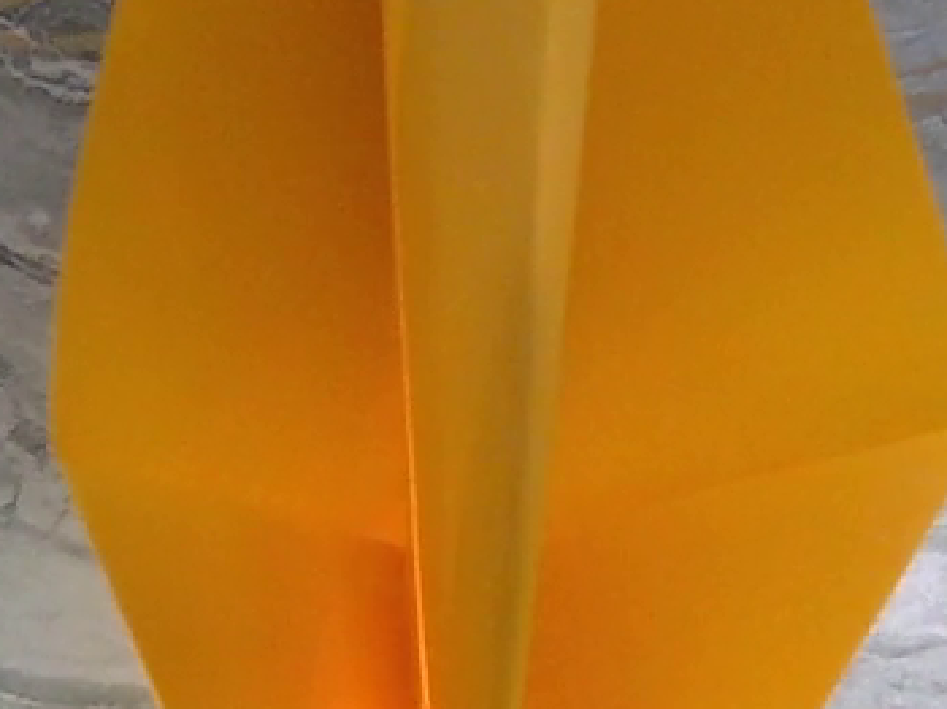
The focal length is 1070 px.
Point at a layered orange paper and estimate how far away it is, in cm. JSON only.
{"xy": [523, 404], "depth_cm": 7.3}
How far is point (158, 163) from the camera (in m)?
0.091
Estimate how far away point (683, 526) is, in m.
0.095
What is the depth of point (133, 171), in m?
0.091
